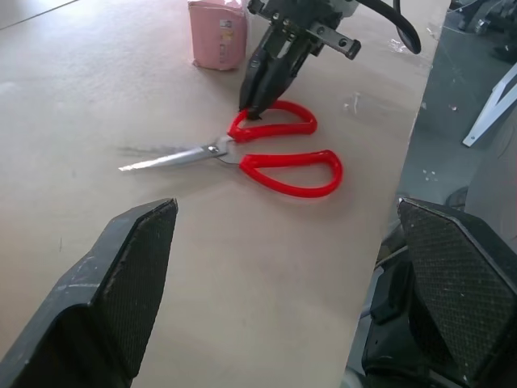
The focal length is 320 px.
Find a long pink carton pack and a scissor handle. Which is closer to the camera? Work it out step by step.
Long pink carton pack: at (218, 20), depth ≈ 26.7 cm
Scissor handle: at (252, 162), depth ≈ 23.4 cm
Compare the depths: 23.4 < 26.7
Closer to the camera: scissor handle
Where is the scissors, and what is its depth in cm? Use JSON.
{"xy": [218, 149], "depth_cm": 24.2}
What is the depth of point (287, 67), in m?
0.249
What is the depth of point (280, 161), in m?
0.239
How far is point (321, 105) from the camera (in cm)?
29.4
